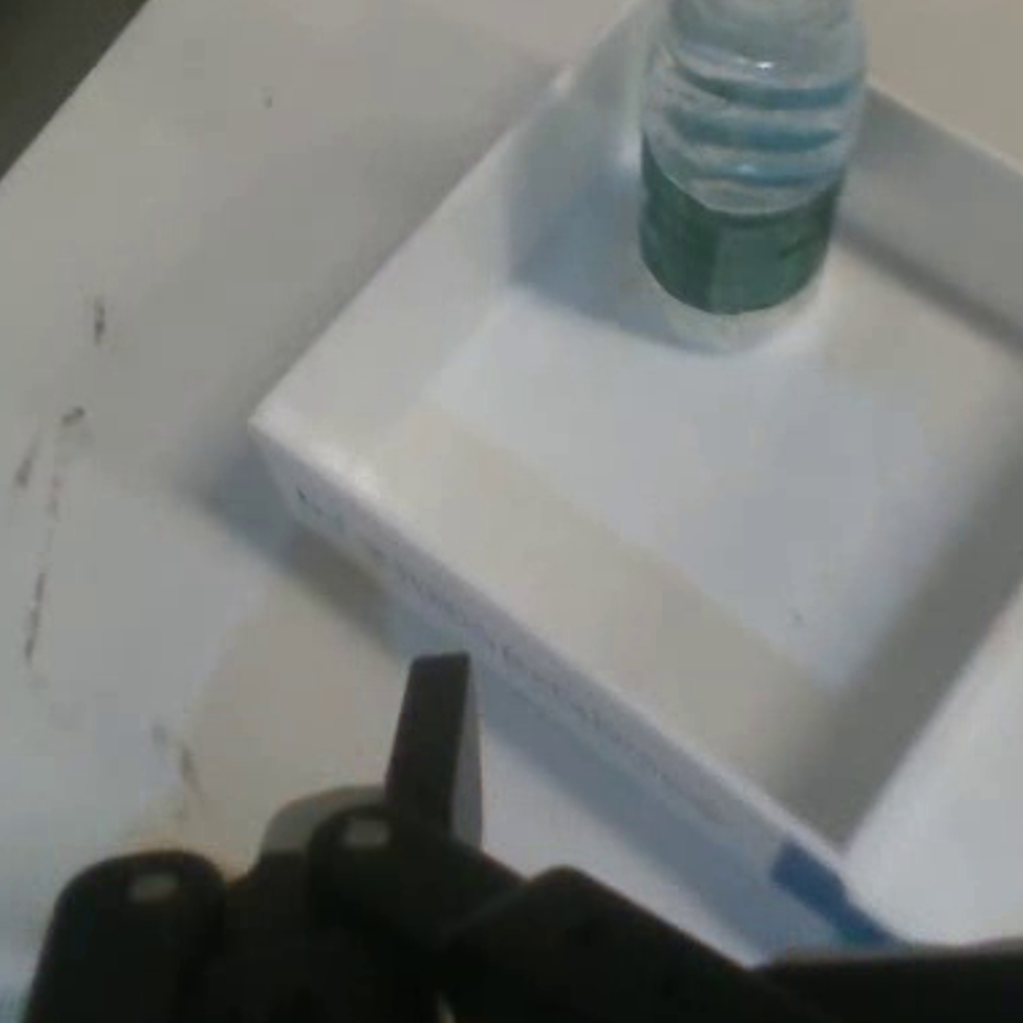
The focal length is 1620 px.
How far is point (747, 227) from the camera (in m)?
0.457
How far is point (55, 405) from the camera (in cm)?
53.8
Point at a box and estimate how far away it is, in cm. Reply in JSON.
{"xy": [477, 472], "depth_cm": 51.9}
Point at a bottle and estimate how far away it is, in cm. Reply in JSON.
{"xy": [749, 100], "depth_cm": 42.4}
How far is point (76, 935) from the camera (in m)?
0.115
